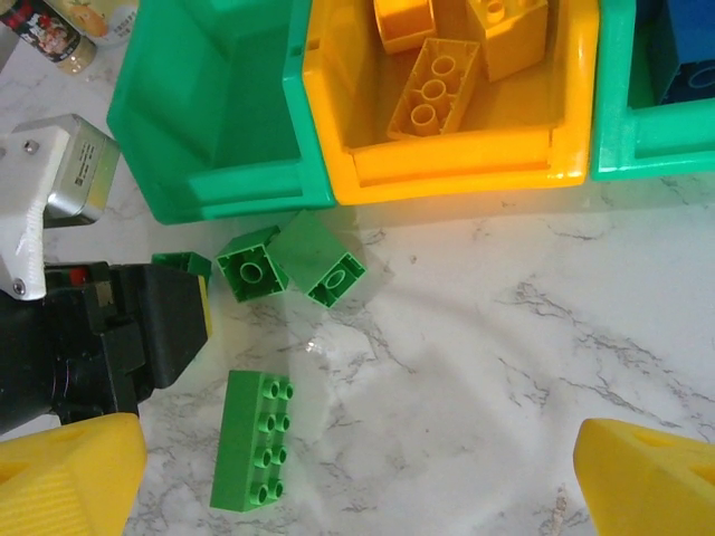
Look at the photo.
the long green lego at pixel 251,441 camera depth - 20.7 centimetres.
the long green lego at pixel 251,441 width across - 3.4 centimetres.
the blue lego at pixel 687,56 distance from the yellow container at pixel 448,162 - 11.0 centimetres.
